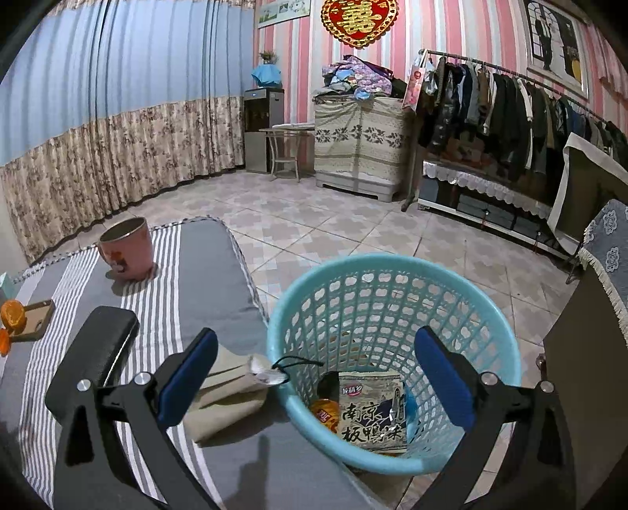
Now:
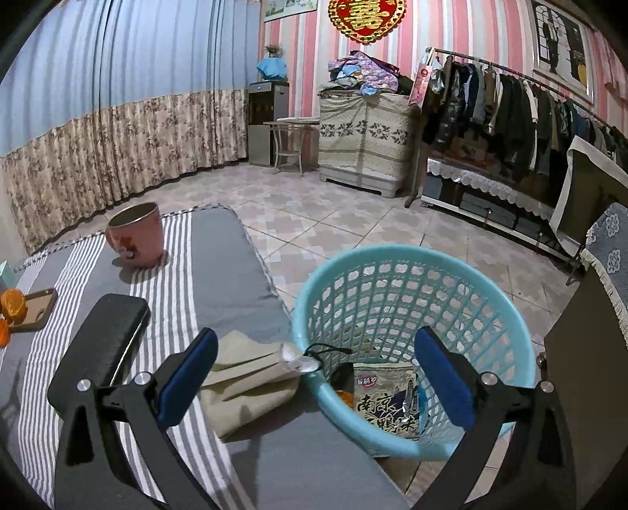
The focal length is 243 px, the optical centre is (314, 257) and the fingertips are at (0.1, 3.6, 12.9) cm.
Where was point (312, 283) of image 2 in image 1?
[289, 295]
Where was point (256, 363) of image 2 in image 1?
[227, 374]
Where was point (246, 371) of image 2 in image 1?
[219, 381]
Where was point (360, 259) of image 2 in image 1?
[341, 270]
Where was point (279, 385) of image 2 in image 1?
[249, 395]
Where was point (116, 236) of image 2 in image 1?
[107, 251]
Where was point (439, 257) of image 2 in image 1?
[423, 265]
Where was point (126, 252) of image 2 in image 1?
[117, 265]
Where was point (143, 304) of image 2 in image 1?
[132, 316]
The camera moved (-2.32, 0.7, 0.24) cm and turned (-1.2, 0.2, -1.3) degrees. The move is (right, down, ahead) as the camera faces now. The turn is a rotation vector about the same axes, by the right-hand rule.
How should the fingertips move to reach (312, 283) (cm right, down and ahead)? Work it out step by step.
Match in image 1: (289, 295)
Lens distortion: small
Corrected for the turn = (289, 295) rotated by (1.2, -0.2, 1.3) degrees = (287, 289)
Disparity in x = 287 − 312 = -25 px
Pixels from centre = 287 − 314 = -27 px
Depth = (focal length × move right − pixels from centre × move ahead) / disparity = (243 × (-2.32) − (-27) × 0.24) / (-25) = (-563.76 − (-6.48)) / (-25) = -557.28 / (-25) = 22.3 cm
Right of the camera = (x − centre x) × depth / focal length = (312 − 314) × 22.3 / 243 = -0.2 cm
Down from the camera = (y − centre y) × depth / focal length = (283 − 257) × 22.3 / 243 = 2.4 cm
From the fingertips = (right, down, depth) − fingertips = (-0.2, 2.4, 22.3) − (0.1, 3.6, 12.9) = (-0.3, -1.2, 9.4) cm
Would closing now pinch that exact spot? no
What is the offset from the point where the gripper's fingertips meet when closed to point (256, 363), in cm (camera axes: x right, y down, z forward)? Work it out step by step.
Match in image 1: (227, 374)
Lens distortion: too large to triangulate
Depth ≈ 13.6 cm
Right of the camera ≈ -3.6 cm
Down from the camera ≈ 6.6 cm
From the fingertips = (right, down, depth) − fingertips = (-3.6, 6.6, 13.6) − (0.1, 3.6, 12.9) = (-3.7, 3.0, 0.7) cm
Would closing now pinch that exact spot? no
